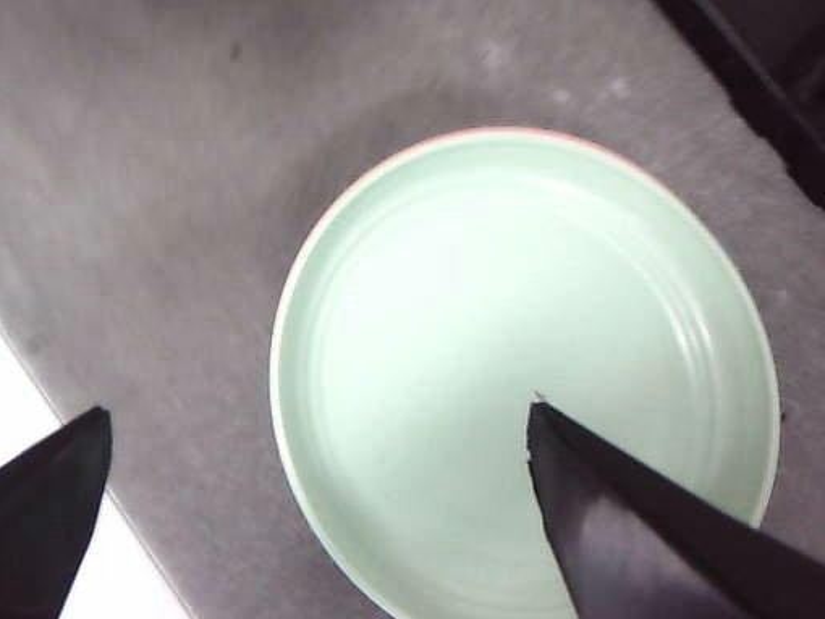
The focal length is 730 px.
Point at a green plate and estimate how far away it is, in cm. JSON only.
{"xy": [520, 353], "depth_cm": 31.5}
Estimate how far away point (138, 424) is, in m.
0.30
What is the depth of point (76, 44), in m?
0.34
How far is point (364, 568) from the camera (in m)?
0.27
